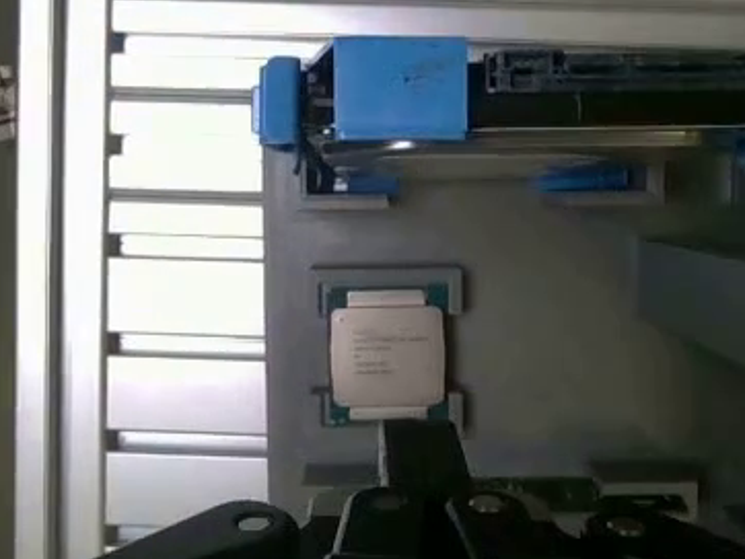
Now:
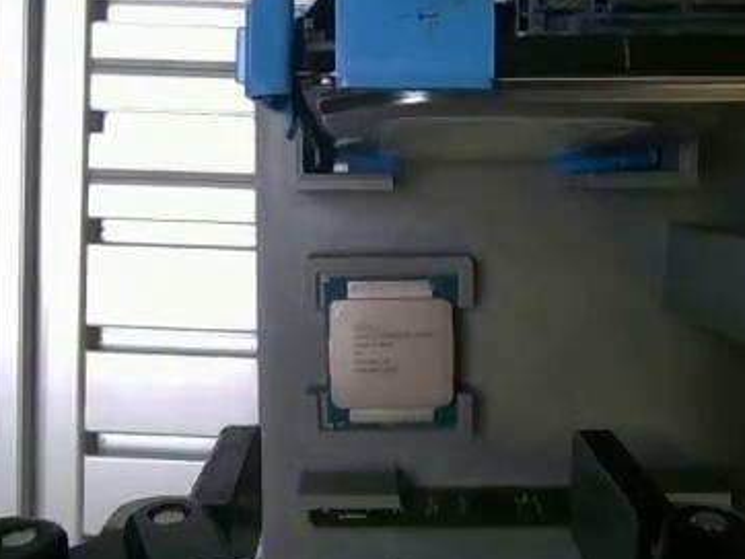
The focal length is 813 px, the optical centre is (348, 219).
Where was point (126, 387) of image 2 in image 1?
[146, 388]
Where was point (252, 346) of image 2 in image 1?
[262, 350]
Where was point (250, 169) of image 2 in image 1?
[258, 188]
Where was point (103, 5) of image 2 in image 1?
[122, 38]
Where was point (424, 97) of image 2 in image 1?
[410, 144]
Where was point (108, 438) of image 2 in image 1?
[128, 436]
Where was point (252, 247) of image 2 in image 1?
[261, 260]
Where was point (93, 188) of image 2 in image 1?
[113, 205]
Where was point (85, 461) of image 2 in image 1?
[107, 457]
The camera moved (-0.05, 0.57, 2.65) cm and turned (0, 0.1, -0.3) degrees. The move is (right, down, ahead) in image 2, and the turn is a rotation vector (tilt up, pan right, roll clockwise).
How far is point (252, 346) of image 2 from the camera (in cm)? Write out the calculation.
In image 1: (262, 350)
Lens distortion: small
Corrected for the turn = (262, 350) rotated by (0, -0.1, 0.3) degrees = (260, 350)
Disparity in x = 260 − 252 = 8 px, too small to triangulate
Depth by eye ≈ 29.8 cm
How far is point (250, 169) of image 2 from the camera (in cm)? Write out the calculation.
In image 1: (258, 188)
Lens distortion: small
Corrected for the turn = (258, 188) rotated by (0, -0.1, 0.3) degrees = (257, 188)
Disparity in y = 188 − 169 = 19 px
Pixels from centre = 188 − 219 = -31 px
Depth = (focal length × move down − pixels from centre × move ahead) ÷ disparity = (813 × 0.57 − (-31) × 2.65) ÷ 19 = (463.41 − (-82.15)) ÷ 19 = 545.56 ÷ 19 = 28.7 cm
